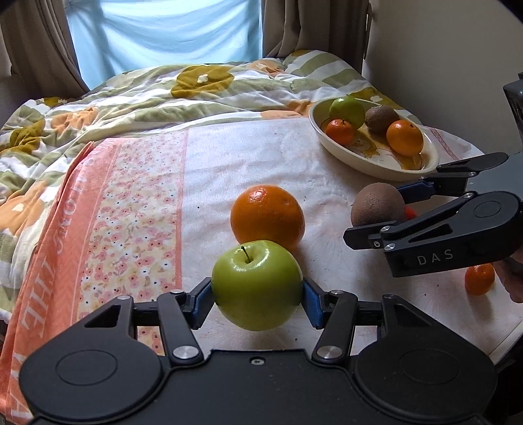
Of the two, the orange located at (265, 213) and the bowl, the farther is the bowl.
